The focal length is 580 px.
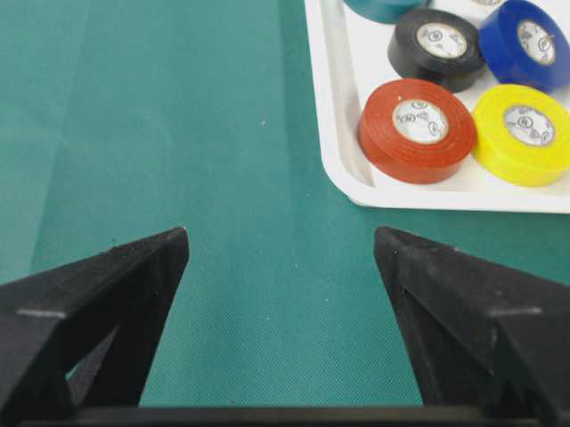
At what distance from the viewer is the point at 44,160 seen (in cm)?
34.2

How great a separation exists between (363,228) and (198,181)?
103 millimetres

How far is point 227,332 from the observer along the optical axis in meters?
0.300

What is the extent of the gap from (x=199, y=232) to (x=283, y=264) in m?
0.052

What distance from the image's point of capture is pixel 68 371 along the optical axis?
9.1 centimetres

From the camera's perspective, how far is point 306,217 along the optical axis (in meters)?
0.346

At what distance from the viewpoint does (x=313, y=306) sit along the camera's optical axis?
1.033ft

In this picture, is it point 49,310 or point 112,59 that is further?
point 112,59

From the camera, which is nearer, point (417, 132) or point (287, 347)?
point (287, 347)

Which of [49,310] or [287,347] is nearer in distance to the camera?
[49,310]

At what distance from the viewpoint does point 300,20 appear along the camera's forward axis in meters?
0.440

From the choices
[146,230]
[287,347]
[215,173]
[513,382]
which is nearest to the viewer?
[513,382]

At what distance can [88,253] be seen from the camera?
0.313 metres

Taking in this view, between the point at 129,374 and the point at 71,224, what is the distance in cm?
22.0

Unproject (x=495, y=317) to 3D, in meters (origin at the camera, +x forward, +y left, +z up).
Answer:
(0.086, -0.032, -0.014)

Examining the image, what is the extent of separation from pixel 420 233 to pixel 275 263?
3.64 inches

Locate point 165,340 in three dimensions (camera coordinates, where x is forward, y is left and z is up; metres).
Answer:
(0.293, 0.059, -0.060)

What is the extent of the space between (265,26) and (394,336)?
251 mm

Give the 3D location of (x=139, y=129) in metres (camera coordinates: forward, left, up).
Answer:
(0.364, 0.090, 0.058)

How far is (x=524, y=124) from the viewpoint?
0.384 meters

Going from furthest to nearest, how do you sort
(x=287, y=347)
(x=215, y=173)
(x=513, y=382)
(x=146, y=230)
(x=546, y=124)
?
(x=546, y=124) > (x=215, y=173) > (x=146, y=230) > (x=287, y=347) > (x=513, y=382)

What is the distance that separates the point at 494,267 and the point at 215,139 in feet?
0.912

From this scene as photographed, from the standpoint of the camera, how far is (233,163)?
0.360 meters
